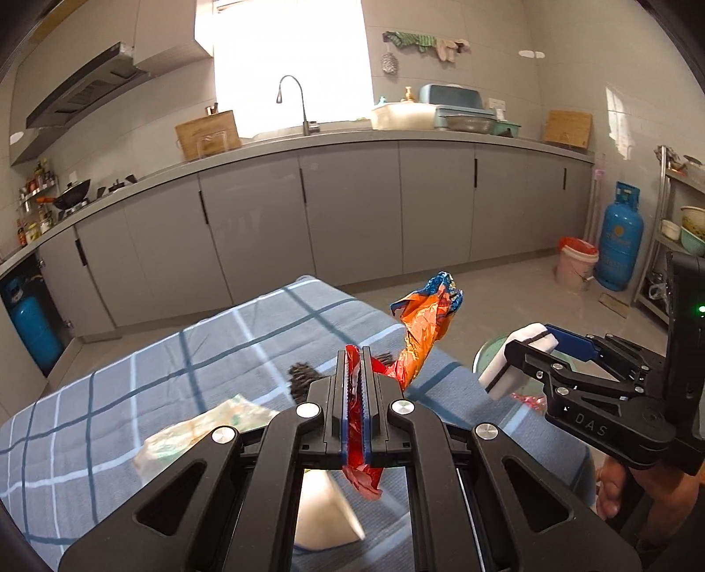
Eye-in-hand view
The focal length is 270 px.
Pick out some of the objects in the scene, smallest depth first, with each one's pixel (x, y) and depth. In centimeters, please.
crumpled plastic packaging: [427, 313]; 16.7 cm
crumpled plastic packaging: [160, 449]; 17.6 cm
dark gray brush: [302, 375]; 27.8 cm
green trash bin: [532, 386]; 46.5 cm
white plastic bucket: [575, 268]; 108.9 cm
metal basin: [465, 123]; 110.1 cm
wooden cutting board: [215, 133]; 118.0 cm

